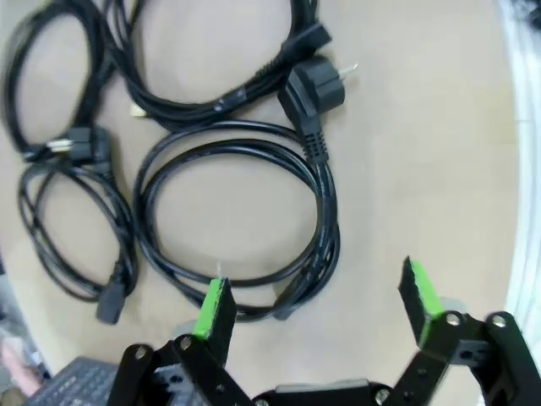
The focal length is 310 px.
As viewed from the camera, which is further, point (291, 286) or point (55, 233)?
point (55, 233)

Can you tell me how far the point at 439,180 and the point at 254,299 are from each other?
0.177m

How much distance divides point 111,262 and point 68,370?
173 mm

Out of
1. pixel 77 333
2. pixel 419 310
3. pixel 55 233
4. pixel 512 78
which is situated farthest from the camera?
pixel 77 333

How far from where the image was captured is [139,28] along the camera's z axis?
0.696 ft

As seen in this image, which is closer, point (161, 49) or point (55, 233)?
point (161, 49)

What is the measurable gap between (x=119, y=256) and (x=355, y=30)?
10.32 inches

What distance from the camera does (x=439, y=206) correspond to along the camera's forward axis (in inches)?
8.32

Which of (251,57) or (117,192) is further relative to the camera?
(117,192)

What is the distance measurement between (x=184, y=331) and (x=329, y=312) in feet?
0.533

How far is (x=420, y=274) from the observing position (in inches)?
4.76

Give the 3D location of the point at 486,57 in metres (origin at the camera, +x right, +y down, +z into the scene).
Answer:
(0.169, -0.118, 0.178)

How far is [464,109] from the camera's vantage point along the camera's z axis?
0.630 ft

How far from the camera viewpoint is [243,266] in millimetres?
244

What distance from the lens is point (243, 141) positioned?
215 mm

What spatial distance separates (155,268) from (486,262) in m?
0.280

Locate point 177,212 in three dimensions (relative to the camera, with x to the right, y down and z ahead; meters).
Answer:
(-0.077, 0.004, 0.243)

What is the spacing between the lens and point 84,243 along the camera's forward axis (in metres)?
0.267

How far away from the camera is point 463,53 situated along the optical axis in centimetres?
18.2

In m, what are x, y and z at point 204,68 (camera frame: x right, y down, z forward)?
(-0.051, -0.106, 0.214)

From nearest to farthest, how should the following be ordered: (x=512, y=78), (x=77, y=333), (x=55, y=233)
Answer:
(x=512, y=78) < (x=55, y=233) < (x=77, y=333)

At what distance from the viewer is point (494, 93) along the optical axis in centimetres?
18.4

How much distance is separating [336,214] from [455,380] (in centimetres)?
23.4
